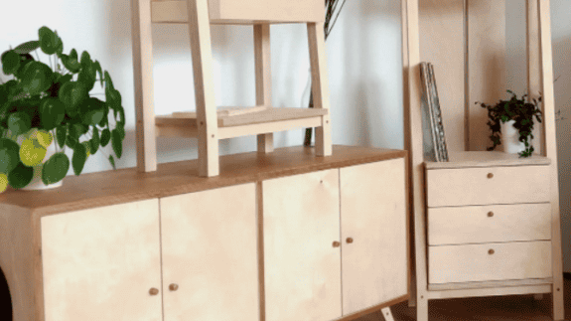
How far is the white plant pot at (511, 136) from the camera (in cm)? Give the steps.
Edges: (508, 120), (515, 153)
Actual size: about 13.6 cm
Size in the image = sqrt((515 - 508)^2 + (153 - 120)^2) = 34 px
Focal length: about 850 px
Depth = focal length * actual size / size in the image = 850 * 13.6 / 34 = 340.0 cm
